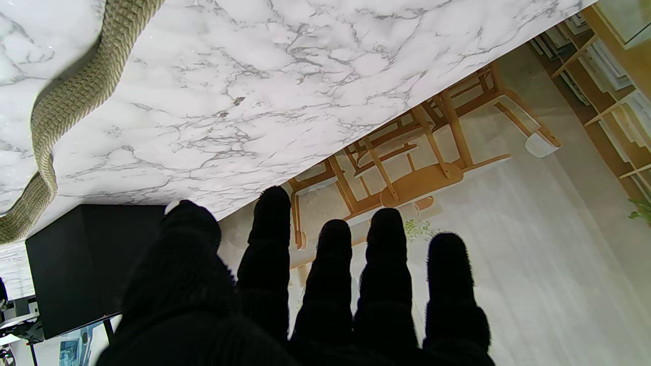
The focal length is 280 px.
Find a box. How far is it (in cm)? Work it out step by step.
Pixel: (87, 259)
Edges: (90, 205), (112, 316)
Apparent size = sqrt((112 - 90)^2 + (316 - 205)^2) = 113 px
Real size ≈ 14.8 cm
Depth = focal length * real size / apparent size = 280 * 14.8 / 113 = 36.7 cm
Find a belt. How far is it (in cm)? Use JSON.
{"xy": [66, 102], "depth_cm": 19.1}
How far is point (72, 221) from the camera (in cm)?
36.0
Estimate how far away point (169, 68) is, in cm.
20.2
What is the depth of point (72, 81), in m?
0.180
